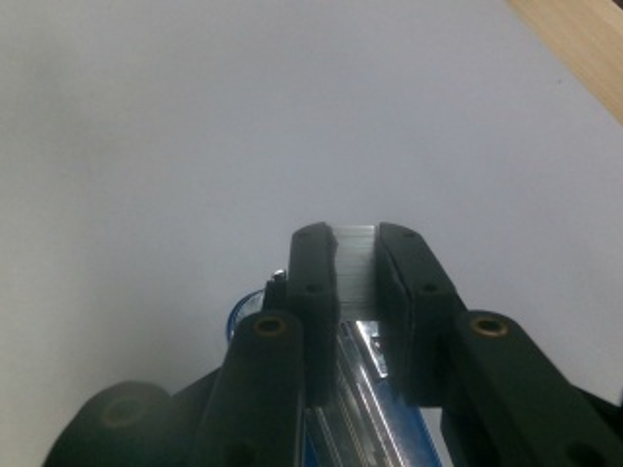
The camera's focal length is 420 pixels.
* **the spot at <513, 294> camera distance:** 0.179 m
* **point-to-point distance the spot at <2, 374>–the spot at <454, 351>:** 0.173 m
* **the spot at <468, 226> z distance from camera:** 0.193 m
